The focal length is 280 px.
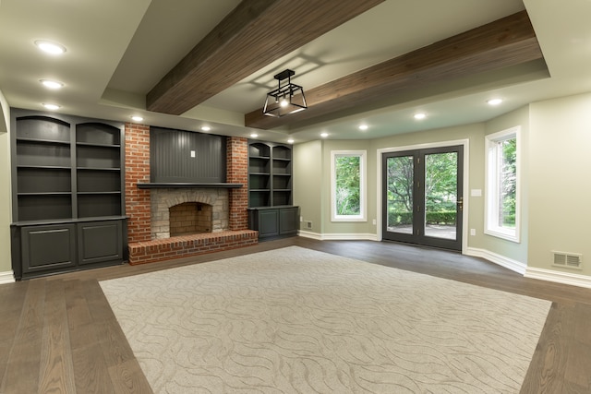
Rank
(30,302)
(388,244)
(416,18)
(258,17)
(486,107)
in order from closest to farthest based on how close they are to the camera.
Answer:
(258,17) → (416,18) → (30,302) → (486,107) → (388,244)

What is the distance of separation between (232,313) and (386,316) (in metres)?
1.45

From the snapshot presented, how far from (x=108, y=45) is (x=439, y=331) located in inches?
140

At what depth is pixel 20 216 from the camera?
4.12m

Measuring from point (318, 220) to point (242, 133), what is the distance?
8.69 ft

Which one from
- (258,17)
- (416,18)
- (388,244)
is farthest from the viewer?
(388,244)

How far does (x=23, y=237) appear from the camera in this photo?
3.71 metres

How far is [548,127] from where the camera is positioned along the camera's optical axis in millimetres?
3648

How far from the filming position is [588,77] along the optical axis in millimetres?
2932

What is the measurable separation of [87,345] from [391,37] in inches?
144

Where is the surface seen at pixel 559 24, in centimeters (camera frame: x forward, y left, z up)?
(199, -187, 122)

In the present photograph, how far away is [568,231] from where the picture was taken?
354 centimetres

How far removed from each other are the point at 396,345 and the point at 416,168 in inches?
174

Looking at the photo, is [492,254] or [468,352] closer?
[468,352]

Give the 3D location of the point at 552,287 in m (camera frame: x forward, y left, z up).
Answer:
(3.36, -3.08, -1.08)

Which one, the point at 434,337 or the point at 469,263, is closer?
the point at 434,337

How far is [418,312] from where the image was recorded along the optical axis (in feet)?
8.80

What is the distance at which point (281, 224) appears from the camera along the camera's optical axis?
6711mm

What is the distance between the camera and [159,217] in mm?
5324

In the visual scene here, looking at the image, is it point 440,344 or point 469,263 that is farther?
point 469,263

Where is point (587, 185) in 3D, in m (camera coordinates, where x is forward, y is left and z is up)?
(3.41, -3.55, 0.13)

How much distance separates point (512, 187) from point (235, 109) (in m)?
4.68

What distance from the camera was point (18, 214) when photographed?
13.4ft
